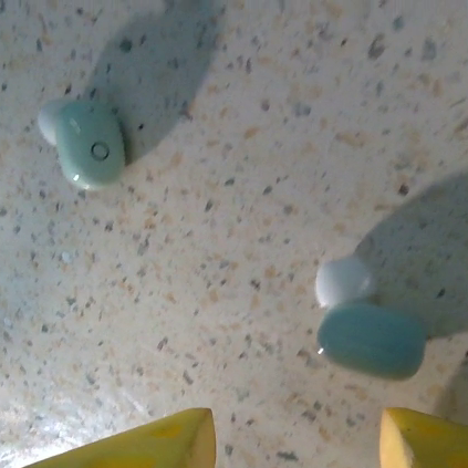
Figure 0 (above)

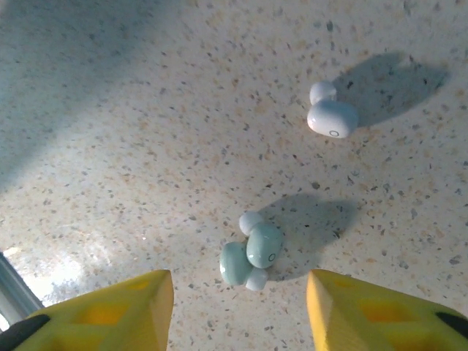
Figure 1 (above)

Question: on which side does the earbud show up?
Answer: right

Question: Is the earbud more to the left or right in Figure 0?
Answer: left

